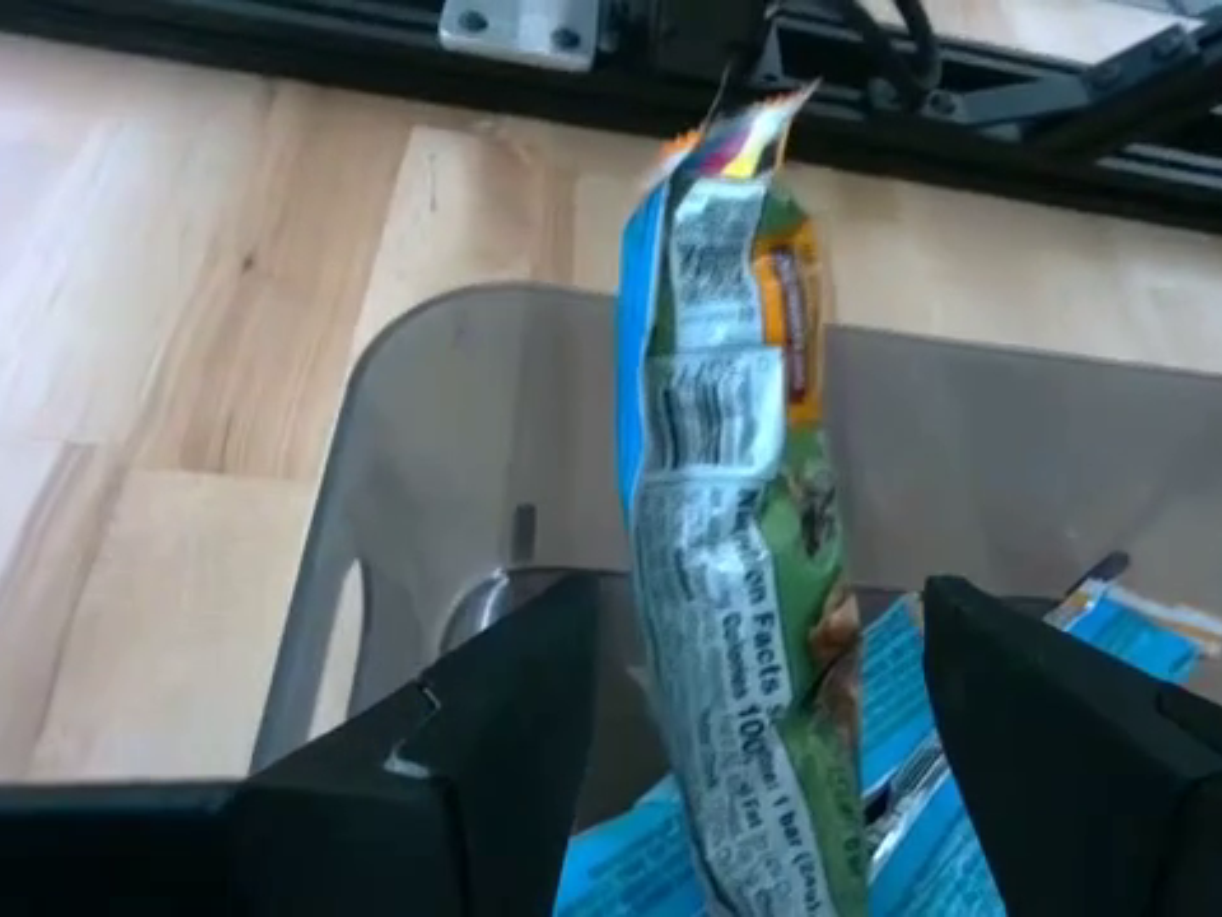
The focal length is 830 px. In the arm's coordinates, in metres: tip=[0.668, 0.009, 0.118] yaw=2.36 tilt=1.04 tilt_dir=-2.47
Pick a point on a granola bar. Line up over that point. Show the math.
Granola bar: at (719, 436)
Where the gripper would land: (763, 609)
Offset right in the picture ≈ -0.010 m
Offset up in the picture ≈ 0.013 m
Picture right, in the arm's axes = (cos(yaw), sin(yaw)) = (cos(2.36), sin(2.36)) = (-0.710, 0.704)
Picture up, in the arm's axes = (-sin(yaw), cos(yaw)) = (-0.704, -0.710)
Move = offset right × picture right + offset up × picture up = -0.010 × (-0.710, 0.704) + 0.013 × (-0.704, -0.710) = (-0.002, -0.016) m
Goal = tip + move = (0.668, 0.009) + (-0.002, -0.016) = (0.666, -0.007) m
Length of the move = √((-0.002)² + (-0.016)²) = 0.016 m
Lined up before the move (within 0.02 m)? 0.016 < 0.02, so yes
